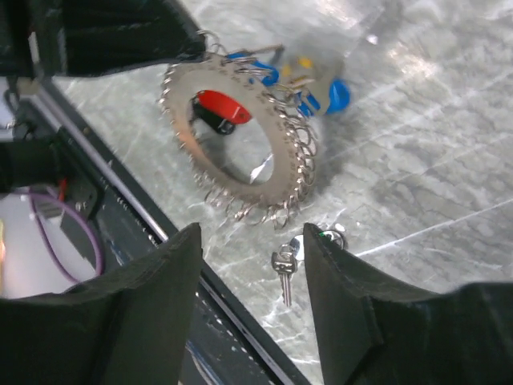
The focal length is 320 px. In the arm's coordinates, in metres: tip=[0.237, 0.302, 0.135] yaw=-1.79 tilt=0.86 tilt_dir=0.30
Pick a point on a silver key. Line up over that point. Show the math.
Silver key: at (284, 262)
Going straight down, the gripper lands at: (333, 192)
Gap right in the image ≈ -0.042 m
Gap up in the image ≈ -0.068 m
Image right, in the arm's axes = (cos(yaw), sin(yaw)) = (cos(-1.79), sin(-1.79)) = (-0.217, -0.976)
Image up, in the arm's axes = (-sin(yaw), cos(yaw)) = (0.976, -0.217)
Move = gap right × image right + gap up × image up = -0.042 × (-0.217, -0.976) + (-0.068) × (0.976, -0.217) = (-0.057, 0.056) m
Goal = tip + move = (0.237, 0.302) + (-0.057, 0.056) = (0.180, 0.358) m
Length of the move = √((-0.057)² + 0.056²) = 0.080 m
Lined up before moving (within 0.02 m)? 0.080 ≥ 0.02, so no
